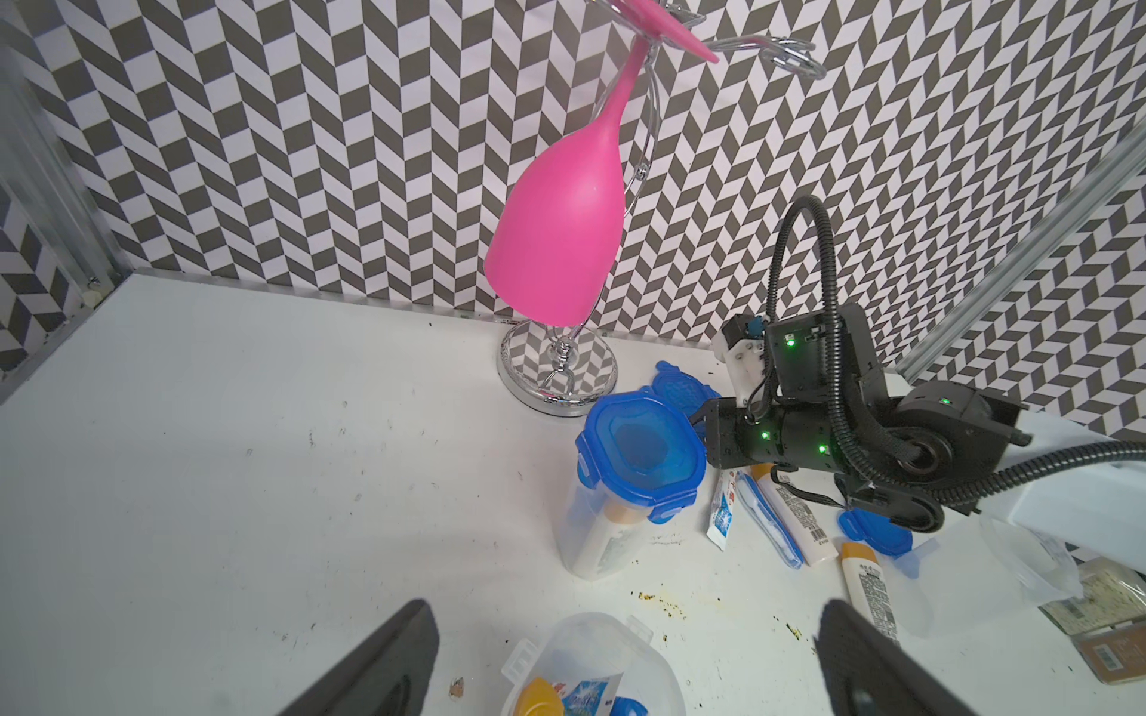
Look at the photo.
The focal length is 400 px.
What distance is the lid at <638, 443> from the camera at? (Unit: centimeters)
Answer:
It's 27.0 cm away.
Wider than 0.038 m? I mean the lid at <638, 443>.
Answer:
Yes
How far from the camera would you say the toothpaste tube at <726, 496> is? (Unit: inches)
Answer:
Around 17.6 in.
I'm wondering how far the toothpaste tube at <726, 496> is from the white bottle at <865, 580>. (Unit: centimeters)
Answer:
Looks like 15.0 cm.
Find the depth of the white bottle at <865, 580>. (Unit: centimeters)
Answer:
It's roughly 40.4 cm from the lens.
